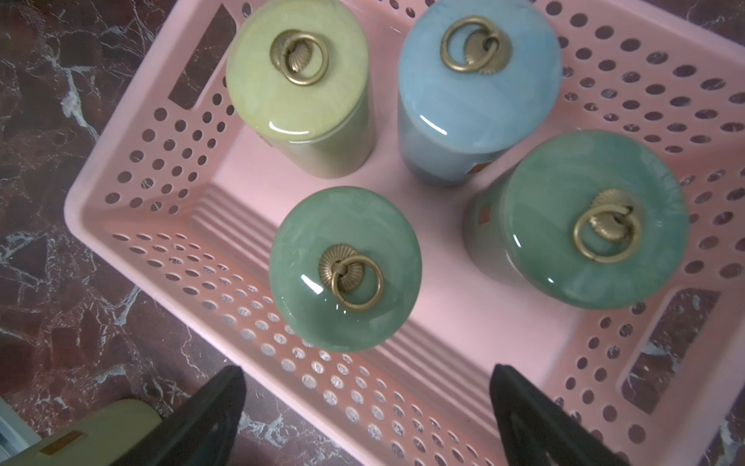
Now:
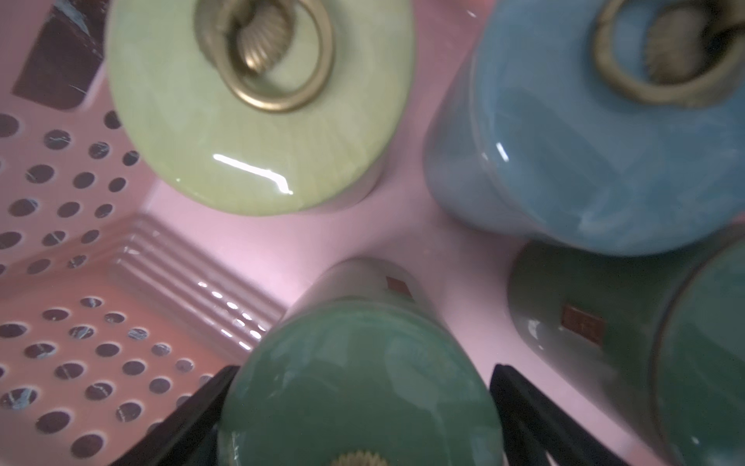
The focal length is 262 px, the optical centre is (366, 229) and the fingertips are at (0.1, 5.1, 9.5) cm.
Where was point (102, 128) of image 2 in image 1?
[200, 122]
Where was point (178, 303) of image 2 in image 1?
[230, 244]
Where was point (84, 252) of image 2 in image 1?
[178, 204]
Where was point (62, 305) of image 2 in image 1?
[166, 233]
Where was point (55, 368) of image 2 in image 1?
[164, 274]
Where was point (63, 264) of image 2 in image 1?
[167, 209]
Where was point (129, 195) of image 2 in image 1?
[207, 169]
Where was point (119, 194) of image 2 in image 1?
[202, 167]
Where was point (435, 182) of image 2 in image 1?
[403, 151]
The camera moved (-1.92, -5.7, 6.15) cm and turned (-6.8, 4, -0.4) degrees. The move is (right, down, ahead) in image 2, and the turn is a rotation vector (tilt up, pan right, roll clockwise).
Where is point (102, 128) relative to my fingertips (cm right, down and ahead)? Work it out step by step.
Match in image 1: (200, 122)
Lens distortion: small
With the camera's turn undone = (200, 122) rotated by (6.8, -4, 0.4) degrees = (163, 76)
Shift in x = 163 - 102 = 61 px
Pixels from centre = 163 - 366 = -203 px
Depth = (focal length * move right - pixels from centre * move ahead) / shift = (262 * (-1.92) - (-203) * 6.15) / 61 = (-503.04 - (-1248.45)) / 61 = 745.41 / 61 = 12.2 cm
Right of the camera: about -12.3 cm
Down from the camera: about -4.4 cm
Offset = (right, down, depth) - fingertips = (-12.3, -4.4, 12.2) - (0.1, 5.1, 9.5) = (-12.4, -9.5, 2.7) cm
Would closing now pinch that exact spot? no
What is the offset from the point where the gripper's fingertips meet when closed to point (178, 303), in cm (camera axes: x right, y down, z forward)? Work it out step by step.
Match in image 1: (230, 244)
Lens distortion: small
With the camera's turn undone = (230, 244) rotated by (6.8, -4, 0.4) degrees = (206, 212)
Shift in y = 212 - 303 = -91 px
Pixels from centre = 212 - 229 = -17 px
Depth = (focal length * move down - pixels from centre * move ahead) / shift = (262 * (-5.7) - (-17) * 6.15) / (-91) = (-1493.4 - (-104.55)) / (-91) = -1388.85 / (-91) = 15.3 cm
Right of the camera: about -11.0 cm
Down from the camera: about 4.0 cm
Offset = (right, down, depth) - fingertips = (-11.0, 4.0, 15.3) - (0.1, 5.1, 9.5) = (-11.1, -1.1, 5.8) cm
Would closing now pinch that exact spot? no
